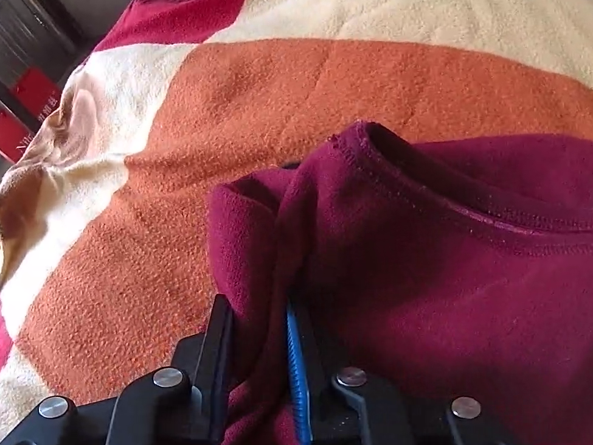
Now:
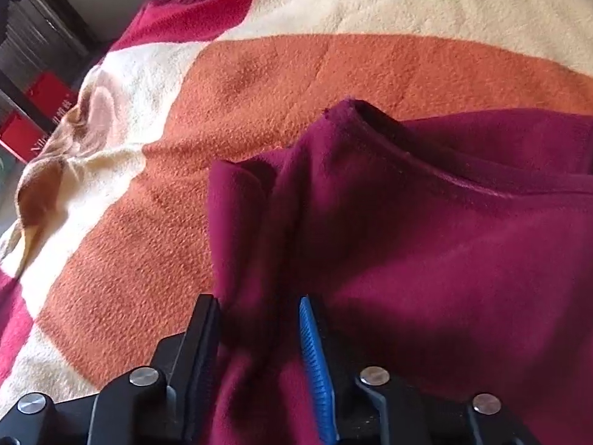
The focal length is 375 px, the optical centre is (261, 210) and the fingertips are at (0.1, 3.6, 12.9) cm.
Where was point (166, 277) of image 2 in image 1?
[151, 303]
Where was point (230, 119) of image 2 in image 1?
[220, 132]
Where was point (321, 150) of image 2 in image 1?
[329, 183]
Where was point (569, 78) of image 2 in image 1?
[589, 97]
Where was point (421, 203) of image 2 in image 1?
[438, 241]
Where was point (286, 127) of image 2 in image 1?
[282, 143]
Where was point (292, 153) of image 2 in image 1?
[294, 181]
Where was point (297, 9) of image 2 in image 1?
[293, 10]
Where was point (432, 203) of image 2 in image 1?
[450, 240]
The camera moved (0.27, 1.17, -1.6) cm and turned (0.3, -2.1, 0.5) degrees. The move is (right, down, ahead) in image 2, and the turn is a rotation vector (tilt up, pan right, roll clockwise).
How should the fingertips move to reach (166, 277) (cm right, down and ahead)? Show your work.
In image 1: (151, 303)
Lens distortion: too large to triangulate
Estimated depth ≈ 19.2 cm
Right of the camera ≈ -5.0 cm
Down from the camera ≈ 3.6 cm
Offset = (right, down, depth) - fingertips = (-5.0, 3.6, 19.2) - (0.1, 3.6, 12.9) = (-5.1, 0.0, 6.3) cm
Between the fingers? no
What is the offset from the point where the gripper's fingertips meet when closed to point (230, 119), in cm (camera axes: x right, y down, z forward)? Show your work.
In image 1: (220, 132)
Lens distortion: small
With the camera's turn undone = (220, 132) rotated by (-0.3, 2.1, -0.5) degrees = (233, 135)
Shift in y = 135 - 119 = 16 px
Pixels from centre = 135 - 210 = -75 px
Depth = (focal length * move down - pixels from centre * move ahead) / shift = (375 * 1.17 - (-75) * (-1.6)) / 16 = (438.75 - 120) / 16 = 318.75 / 16 = 19.9 cm
Right of the camera = (x - centre x) * depth / focal length = (230 - 261) * 19.9 / 375 = -1.6 cm
Down from the camera = (y - centre y) * depth / focal length = (119 - 210) * 19.9 / 375 = -4.8 cm
Offset = (right, down, depth) - fingertips = (-1.6, -4.8, 19.9) - (0.1, 3.6, 12.9) = (-1.7, -8.4, 7.0) cm
Between the fingers? no
